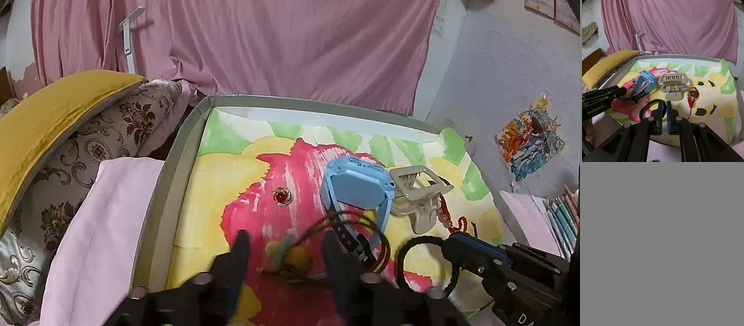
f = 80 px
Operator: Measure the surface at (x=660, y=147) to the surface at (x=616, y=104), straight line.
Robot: approx. 13.7 cm
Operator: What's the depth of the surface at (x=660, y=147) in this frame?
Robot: approx. 8.9 cm
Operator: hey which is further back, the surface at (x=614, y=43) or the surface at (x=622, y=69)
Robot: the surface at (x=614, y=43)
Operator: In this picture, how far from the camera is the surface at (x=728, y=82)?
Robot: approx. 14.3 cm
